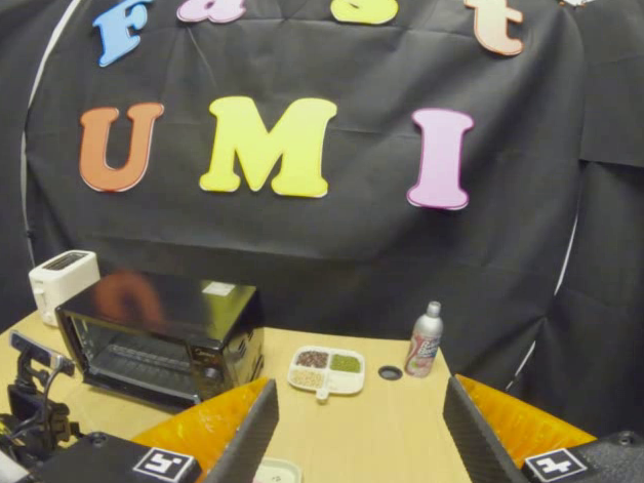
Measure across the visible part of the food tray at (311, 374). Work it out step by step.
Real size ~ 15.3 cm
Opposite edges: (290, 365), (364, 374)
Apparent size = sqrt((364 - 290)**2 + (374 - 365)**2) = 75 px
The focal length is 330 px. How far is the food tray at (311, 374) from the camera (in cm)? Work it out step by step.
Distance from the camera = focal length * real size / apparent size = 330 * 15.3 / 75 = 67.3 cm
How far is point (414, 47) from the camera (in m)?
0.70
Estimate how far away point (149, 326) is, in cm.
41.4
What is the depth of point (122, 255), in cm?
78.3
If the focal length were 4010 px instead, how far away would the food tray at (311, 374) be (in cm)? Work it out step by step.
Distance from the camera = focal length * real size / apparent size = 4010 * 15.3 / 75 = 818.0 cm
